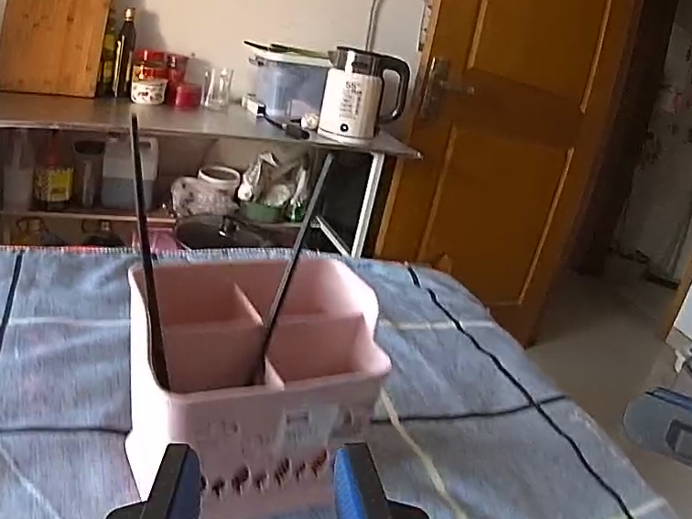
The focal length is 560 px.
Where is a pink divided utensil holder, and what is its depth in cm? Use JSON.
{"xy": [261, 395], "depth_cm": 30.3}
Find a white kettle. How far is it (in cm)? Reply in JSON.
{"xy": [357, 95], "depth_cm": 129.4}
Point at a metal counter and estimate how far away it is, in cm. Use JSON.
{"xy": [186, 125], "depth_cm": 128.6}
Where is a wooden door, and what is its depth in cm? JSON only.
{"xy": [525, 59], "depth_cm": 144.4}
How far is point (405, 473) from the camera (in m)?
0.409
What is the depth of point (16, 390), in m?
0.412
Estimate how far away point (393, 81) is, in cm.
132.6
